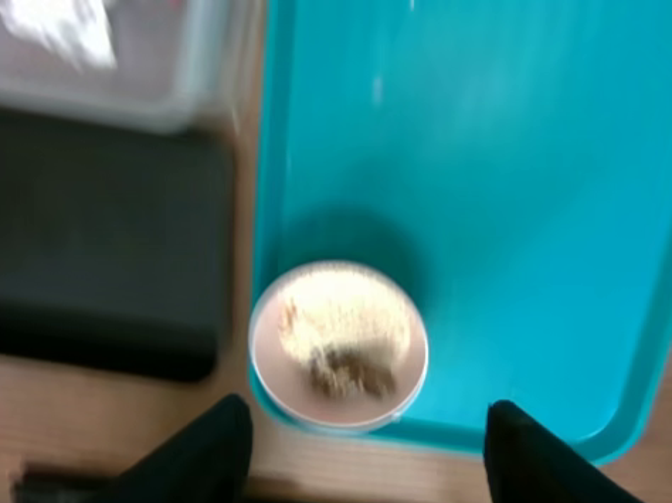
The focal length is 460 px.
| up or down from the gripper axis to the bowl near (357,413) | down |
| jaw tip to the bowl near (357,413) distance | 23.6cm |
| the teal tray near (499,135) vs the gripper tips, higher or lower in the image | higher |
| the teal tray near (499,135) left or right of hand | right |
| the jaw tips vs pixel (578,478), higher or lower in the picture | higher |
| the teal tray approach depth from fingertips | 23.6cm |
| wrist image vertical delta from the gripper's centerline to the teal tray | up: 1.1cm |
